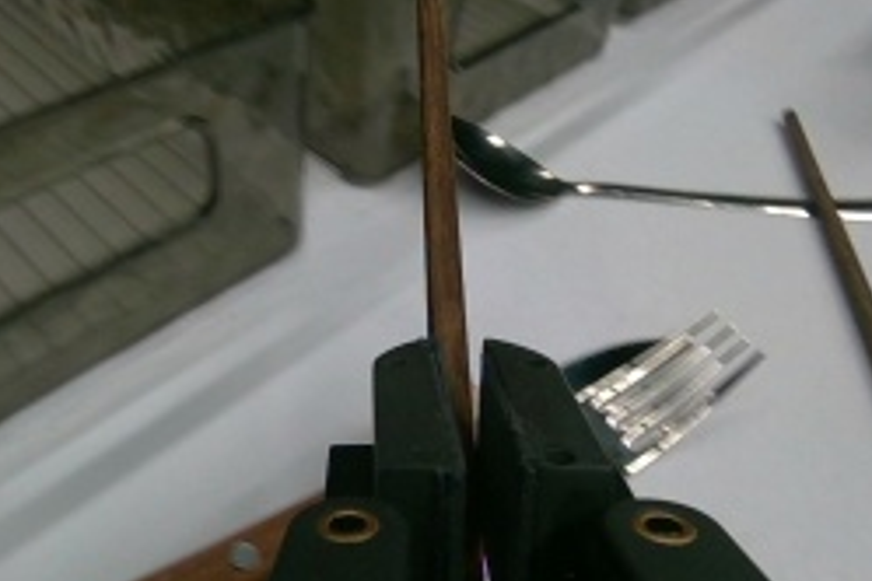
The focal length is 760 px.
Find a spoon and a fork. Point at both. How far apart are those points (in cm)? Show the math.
Spoon: at (513, 173), depth ~ 25.3 cm
Fork: at (653, 400), depth ~ 21.2 cm
Offset across the image ~ 8.0 cm
Depth offset = 25.3 - 21.2 = 4.1 cm
Total distance = sqrt(offset across the image**2 + depth offset**2) = sqrt(8.0**2 + 4.1**2) = 9.0 cm
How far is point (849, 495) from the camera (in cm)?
20.0
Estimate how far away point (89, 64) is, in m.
0.282
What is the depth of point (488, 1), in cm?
24.0
